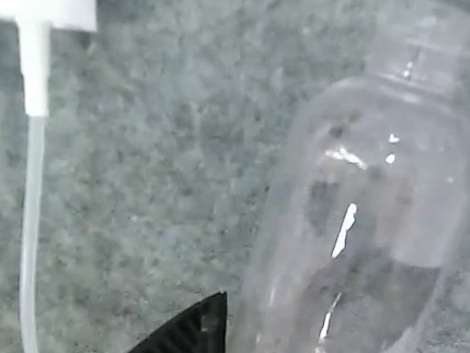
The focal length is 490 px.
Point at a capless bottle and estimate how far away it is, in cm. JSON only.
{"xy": [381, 211], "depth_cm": 12.3}
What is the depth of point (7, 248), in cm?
12.7
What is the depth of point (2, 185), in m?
0.121
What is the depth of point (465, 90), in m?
0.122
